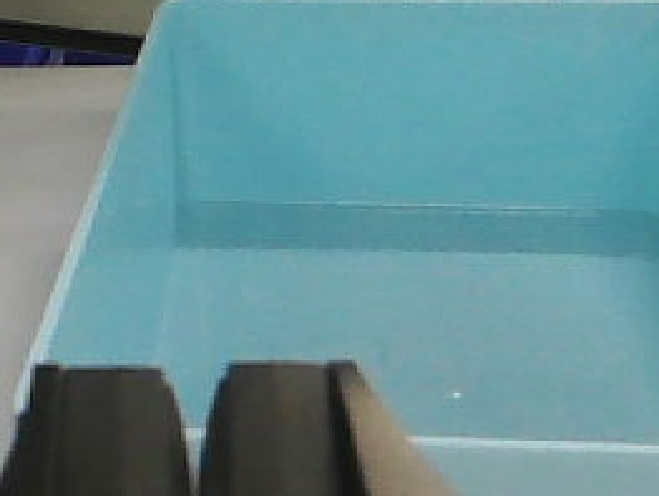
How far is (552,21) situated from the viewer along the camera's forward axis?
1.828ft

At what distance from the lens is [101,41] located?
31.73 inches

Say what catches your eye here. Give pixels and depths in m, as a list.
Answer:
- blue box (479, 278): 0.546 m

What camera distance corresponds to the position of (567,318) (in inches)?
20.53

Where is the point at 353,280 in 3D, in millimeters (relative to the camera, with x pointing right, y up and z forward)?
(10, -14, 540)

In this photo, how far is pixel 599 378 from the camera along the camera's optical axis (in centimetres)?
48.7

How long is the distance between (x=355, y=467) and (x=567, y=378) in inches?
15.71

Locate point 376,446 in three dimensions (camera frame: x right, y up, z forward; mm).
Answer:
(3, -15, 99)

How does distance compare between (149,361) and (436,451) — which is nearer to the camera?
(436,451)

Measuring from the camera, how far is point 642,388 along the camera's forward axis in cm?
48.3

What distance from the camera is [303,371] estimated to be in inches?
4.35

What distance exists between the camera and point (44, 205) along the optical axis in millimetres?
591

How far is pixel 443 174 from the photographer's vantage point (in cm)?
59.2

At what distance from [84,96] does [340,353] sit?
287 millimetres

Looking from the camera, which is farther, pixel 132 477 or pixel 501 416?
pixel 501 416

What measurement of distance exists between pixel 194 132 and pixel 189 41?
0.045m

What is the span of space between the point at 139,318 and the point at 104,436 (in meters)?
0.362

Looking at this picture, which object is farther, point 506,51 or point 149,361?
point 506,51
